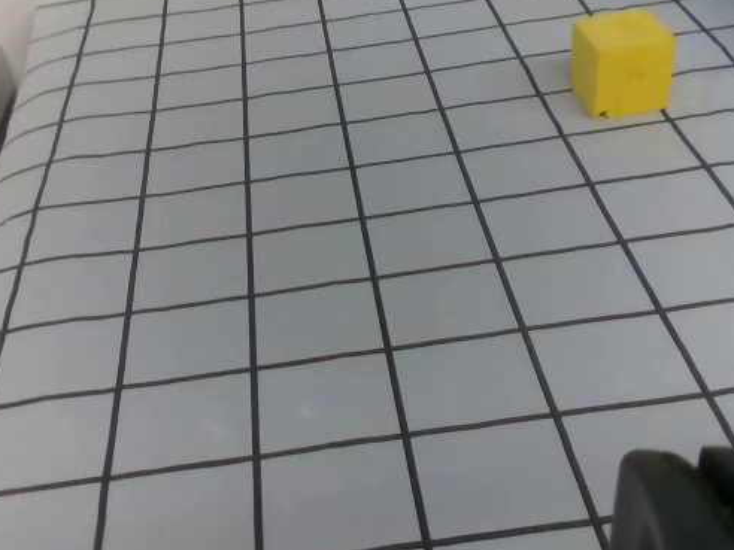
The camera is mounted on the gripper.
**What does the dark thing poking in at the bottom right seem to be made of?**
It looks like it's made of black plastic or rubber.

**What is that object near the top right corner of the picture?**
a yellow cube

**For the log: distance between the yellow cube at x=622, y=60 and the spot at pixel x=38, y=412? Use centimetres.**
about 30.6 cm

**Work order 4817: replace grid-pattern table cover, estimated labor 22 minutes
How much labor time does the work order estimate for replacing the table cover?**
22 minutes

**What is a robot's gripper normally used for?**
grasping and holding objects

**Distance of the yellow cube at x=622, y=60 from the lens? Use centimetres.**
about 43.9 cm

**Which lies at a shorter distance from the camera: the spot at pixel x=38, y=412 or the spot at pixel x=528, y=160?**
the spot at pixel x=38, y=412

